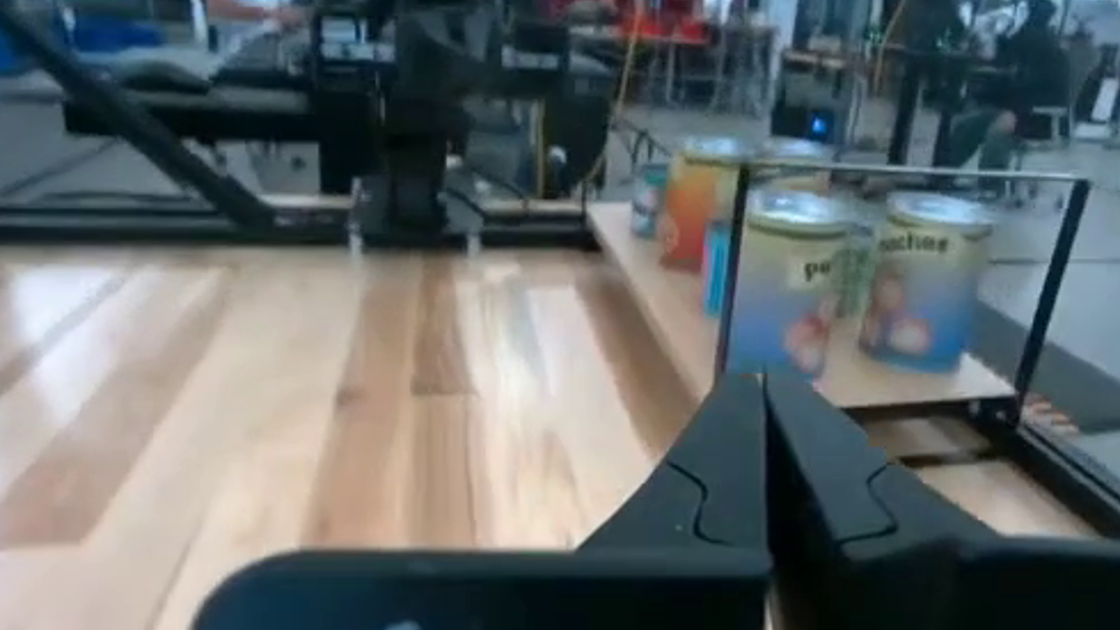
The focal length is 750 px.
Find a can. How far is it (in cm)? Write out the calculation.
Location: (933, 230)
Opposite edges: (905, 367), (942, 195)
Span in pixels = √((942 − 905)² + (367 − 195)²) = 176 px
True span ≈ 11.1 cm
Depth = focal length × true span ÷ span in pixels = 750 × 11.1 ÷ 176 = 47.3 cm
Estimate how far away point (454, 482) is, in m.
0.39
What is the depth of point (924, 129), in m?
4.41
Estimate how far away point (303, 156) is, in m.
1.11
